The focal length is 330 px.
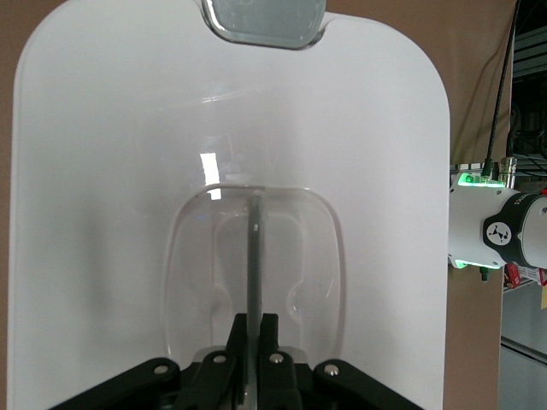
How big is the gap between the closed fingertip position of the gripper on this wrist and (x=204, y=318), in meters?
0.033

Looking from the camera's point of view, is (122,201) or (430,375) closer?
(122,201)

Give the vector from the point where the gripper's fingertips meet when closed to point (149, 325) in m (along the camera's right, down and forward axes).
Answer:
(-0.056, -0.001, 0.009)

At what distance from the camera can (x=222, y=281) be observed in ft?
0.597

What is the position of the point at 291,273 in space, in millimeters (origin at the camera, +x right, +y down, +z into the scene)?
(9, 38, 194)

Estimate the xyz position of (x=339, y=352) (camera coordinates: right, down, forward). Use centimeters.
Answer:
(3.7, 8.4, 19.2)

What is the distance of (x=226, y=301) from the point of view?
0.598 feet

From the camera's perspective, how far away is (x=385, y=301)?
0.195 m

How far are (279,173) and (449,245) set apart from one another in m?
0.527

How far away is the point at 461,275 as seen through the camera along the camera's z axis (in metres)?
0.643

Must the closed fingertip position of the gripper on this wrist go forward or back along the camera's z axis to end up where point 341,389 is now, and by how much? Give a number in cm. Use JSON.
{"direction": "back", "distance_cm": 6.5}

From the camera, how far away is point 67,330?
0.156 metres

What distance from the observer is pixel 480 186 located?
1.879 feet

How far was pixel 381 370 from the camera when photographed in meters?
0.192

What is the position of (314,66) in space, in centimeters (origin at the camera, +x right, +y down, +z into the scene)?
(2.1, -7.9, 18.4)

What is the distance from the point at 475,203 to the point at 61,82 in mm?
598

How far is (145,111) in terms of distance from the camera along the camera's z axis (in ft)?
0.554

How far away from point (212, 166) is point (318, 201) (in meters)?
0.063

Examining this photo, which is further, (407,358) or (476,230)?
(476,230)

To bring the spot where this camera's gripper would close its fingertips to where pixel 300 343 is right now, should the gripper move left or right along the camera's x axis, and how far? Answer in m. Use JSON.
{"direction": "right", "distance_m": 0.025}

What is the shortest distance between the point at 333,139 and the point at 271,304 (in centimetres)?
10.1

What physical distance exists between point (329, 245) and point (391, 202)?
1.75 inches

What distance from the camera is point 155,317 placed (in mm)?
175

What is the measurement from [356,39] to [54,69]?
0.154 meters

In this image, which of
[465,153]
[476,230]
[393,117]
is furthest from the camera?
[465,153]

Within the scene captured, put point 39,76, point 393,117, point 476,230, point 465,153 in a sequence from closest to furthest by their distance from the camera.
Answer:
point 39,76 → point 393,117 → point 476,230 → point 465,153
